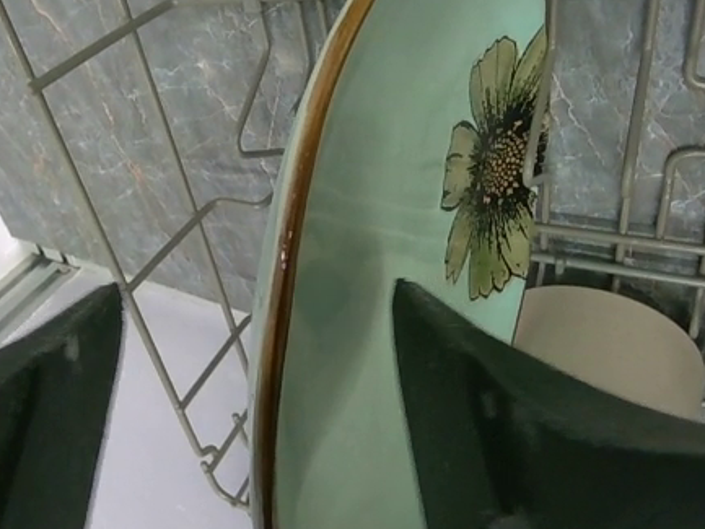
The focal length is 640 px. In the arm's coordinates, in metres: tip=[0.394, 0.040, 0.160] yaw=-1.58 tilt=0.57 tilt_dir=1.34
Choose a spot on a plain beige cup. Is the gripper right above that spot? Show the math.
Plain beige cup: at (606, 342)
Where the gripper would land: (465, 36)
Error right in the picture ≈ 0.088 m
Error up in the picture ≈ -0.086 m
Picture right, in the arm's axes = (cos(yaw), sin(yaw)) = (cos(-1.58), sin(-1.58)) = (-0.009, -1.000)
Picture up, in the arm's axes = (-sin(yaw), cos(yaw)) = (1.000, -0.009)
Move = error right × picture right + error up × picture up = 0.088 × (-0.009, -1.000) + (-0.086) × (1.000, -0.009) = (-0.087, -0.087) m
Goal = tip + move = (0.394, 0.040) + (-0.087, -0.087) = (0.307, -0.047) m
Distance to move = √((-0.087)² + (-0.087)²) = 0.123 m
Lined up (within 0.02 m)? 0.123 ≥ 0.02, so no
